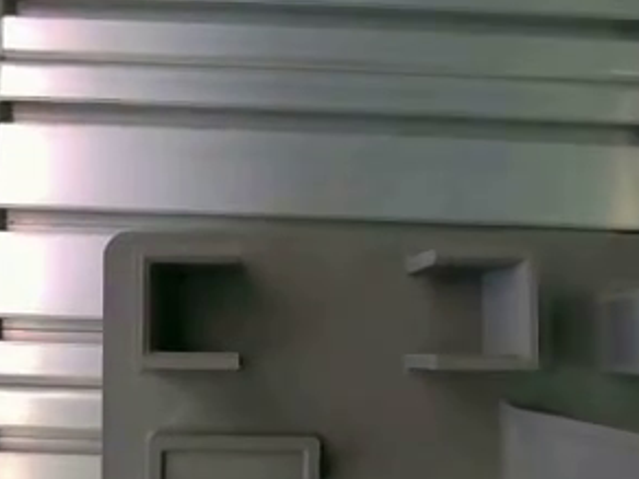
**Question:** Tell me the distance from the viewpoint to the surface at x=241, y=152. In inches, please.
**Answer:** 12.5 inches

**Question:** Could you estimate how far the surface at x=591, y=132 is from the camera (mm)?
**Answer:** 334 millimeters

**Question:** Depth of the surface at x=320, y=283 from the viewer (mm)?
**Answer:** 310 millimeters

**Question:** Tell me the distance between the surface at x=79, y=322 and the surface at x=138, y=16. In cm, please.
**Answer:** 11.5 centimeters

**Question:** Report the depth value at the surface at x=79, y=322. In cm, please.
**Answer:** 30.6 centimeters

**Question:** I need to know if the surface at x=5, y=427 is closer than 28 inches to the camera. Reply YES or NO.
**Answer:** YES

